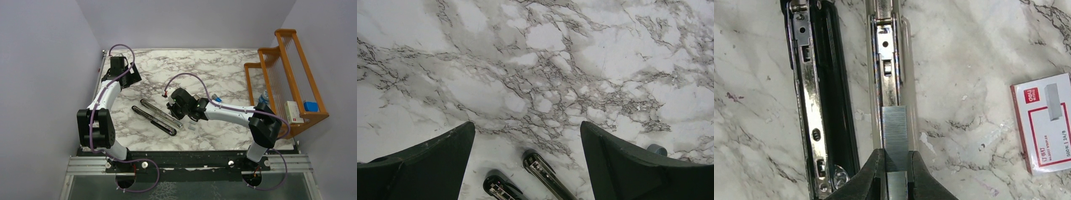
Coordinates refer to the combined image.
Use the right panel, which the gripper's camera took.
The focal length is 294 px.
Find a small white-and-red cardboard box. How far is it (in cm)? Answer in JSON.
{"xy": [1047, 120], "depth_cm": 20.9}
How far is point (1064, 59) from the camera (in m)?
0.214
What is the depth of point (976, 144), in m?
0.225
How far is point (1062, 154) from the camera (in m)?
0.211
